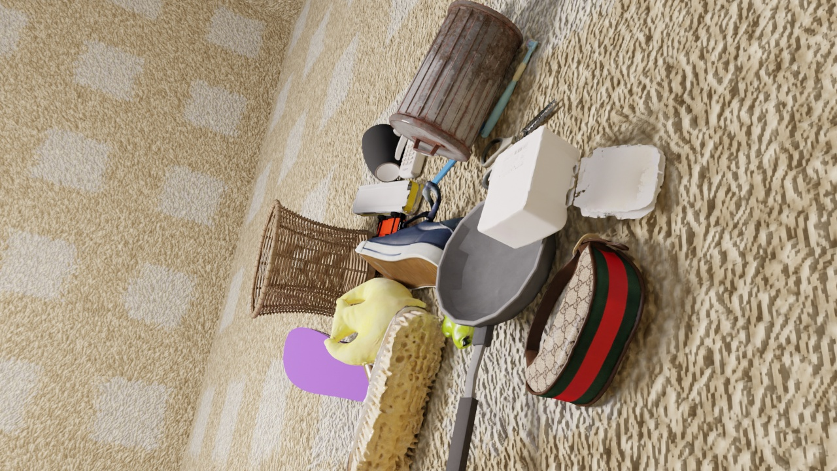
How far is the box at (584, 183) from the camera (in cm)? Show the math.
Edges: (487, 187), (661, 186)
True size across the line of sight ≈ 17.7 cm
Size in pixels = √((661 − 487)² + (187 − 186)²) = 174 px
Focal length ≈ 600 px
Depth = focal length × true size ÷ size in pixels = 600 × 17.7 ÷ 174 = 61.0 cm
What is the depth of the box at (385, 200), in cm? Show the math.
Edges: (353, 200), (418, 195)
True size across the line of sight ≈ 12.2 cm
Size in pixels = √((418 − 353)² + (200 − 195)²) = 65 px
Depth = focal length × true size ÷ size in pixels = 600 × 12.2 ÷ 65 = 112.6 cm
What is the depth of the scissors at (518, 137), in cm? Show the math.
Edges: (555, 100), (481, 183)
True size across the line of sight ≈ 15.1 cm
Size in pixels = √((555 − 481)² + (183 − 100)²) = 111 px
Depth = focal length × true size ÷ size in pixels = 600 × 15.1 ÷ 111 = 81.6 cm
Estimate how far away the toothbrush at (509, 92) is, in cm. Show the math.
Edges: (534, 40), (483, 137)
True size across the line of sight ≈ 16.1 cm
Size in pixels = √((534 − 483)² + (137 − 40)²) = 110 px
Depth = focal length × true size ÷ size in pixels = 600 × 16.1 ÷ 110 = 87.8 cm
